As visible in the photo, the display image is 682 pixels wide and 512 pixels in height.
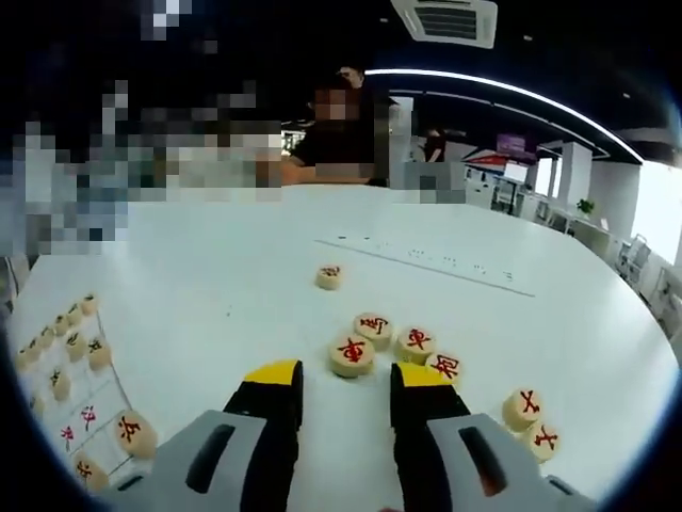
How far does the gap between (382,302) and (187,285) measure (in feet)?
0.619

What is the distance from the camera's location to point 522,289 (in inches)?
7.93

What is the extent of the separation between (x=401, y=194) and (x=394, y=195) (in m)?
0.050

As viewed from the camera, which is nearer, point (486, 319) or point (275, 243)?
point (486, 319)

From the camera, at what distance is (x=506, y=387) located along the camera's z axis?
9.7 cm

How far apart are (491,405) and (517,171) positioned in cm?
313.2

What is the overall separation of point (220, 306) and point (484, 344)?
0.210 m

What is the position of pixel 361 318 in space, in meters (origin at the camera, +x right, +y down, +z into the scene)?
(0.011, 0.041, 0.148)

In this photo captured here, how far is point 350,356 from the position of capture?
11.8cm

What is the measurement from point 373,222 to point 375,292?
0.716 feet

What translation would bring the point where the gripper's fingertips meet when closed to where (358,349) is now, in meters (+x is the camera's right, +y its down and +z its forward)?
(-0.004, -0.002, -0.005)

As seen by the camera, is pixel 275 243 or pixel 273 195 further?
pixel 273 195

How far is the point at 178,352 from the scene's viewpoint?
0.111m

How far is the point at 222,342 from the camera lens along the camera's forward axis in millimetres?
128

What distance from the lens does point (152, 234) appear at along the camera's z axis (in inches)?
12.26

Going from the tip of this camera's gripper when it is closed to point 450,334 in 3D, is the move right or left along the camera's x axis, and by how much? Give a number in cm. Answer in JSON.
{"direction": "right", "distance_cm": 6.7}

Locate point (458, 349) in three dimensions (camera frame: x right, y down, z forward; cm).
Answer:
(7.9, 6.4, 13.3)

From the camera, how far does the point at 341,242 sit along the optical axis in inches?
11.70

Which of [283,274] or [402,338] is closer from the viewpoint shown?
[402,338]

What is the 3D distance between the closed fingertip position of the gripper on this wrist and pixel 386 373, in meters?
0.020

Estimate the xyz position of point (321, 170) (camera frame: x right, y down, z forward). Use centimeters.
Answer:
(-9.4, -34.3, 82.9)

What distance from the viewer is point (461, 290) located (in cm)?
20.1

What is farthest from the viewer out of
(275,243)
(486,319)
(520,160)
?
(520,160)

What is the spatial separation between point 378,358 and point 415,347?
24mm

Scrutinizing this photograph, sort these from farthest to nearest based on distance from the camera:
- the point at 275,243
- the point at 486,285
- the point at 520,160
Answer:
the point at 520,160, the point at 275,243, the point at 486,285

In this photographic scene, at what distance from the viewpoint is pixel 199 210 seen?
1.505 ft

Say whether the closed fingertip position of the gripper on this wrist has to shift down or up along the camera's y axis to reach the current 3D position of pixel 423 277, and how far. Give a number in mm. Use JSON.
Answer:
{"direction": "up", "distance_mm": 34}
